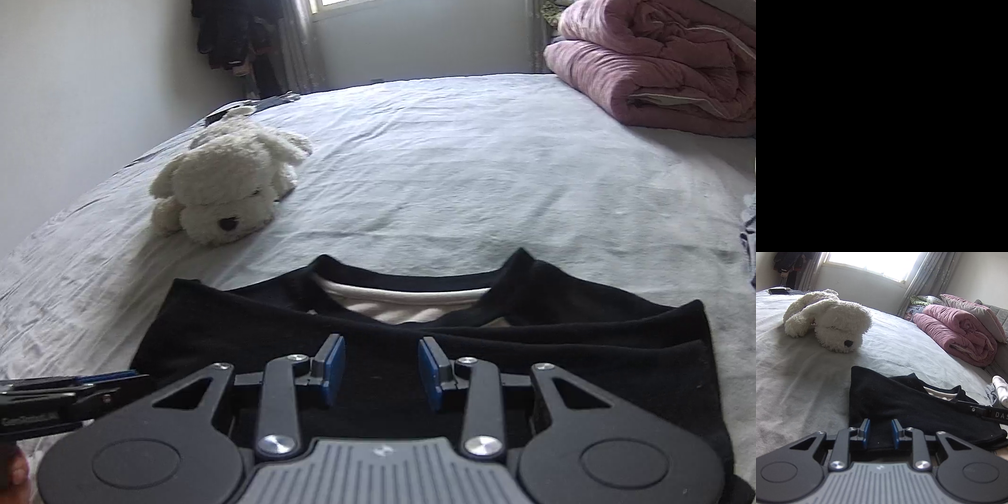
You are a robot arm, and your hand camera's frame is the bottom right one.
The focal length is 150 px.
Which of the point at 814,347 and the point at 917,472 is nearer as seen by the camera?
the point at 917,472

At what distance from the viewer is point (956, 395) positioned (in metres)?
0.311

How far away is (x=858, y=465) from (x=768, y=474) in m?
0.045

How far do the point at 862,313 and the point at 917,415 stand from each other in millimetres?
231

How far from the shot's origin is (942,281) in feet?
6.077

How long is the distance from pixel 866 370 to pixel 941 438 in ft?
0.539

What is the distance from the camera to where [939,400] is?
25.3 centimetres

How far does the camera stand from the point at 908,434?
0.101 metres

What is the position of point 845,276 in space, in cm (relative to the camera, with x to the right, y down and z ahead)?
(-54.9, -159.7, 180.5)

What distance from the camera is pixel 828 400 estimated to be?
0.174 metres

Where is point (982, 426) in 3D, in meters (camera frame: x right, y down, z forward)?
(0.224, 0.101, 0.249)

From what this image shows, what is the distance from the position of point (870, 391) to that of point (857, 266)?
95.58 inches

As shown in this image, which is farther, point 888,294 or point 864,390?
point 888,294

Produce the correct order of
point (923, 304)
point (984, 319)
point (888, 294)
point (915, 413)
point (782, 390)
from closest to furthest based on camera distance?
point (782, 390), point (915, 413), point (984, 319), point (923, 304), point (888, 294)

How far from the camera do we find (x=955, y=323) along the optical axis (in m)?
0.765

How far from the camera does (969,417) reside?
257mm

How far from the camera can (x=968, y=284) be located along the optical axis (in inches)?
57.16

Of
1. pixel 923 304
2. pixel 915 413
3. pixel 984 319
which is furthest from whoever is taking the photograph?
pixel 923 304

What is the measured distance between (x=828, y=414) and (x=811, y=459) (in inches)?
4.09

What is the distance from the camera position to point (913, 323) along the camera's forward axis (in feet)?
4.244

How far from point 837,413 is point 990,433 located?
30.4 centimetres

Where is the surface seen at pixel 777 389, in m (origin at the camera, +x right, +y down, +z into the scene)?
(-0.135, 0.012, 0.152)

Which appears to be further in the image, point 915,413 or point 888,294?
point 888,294
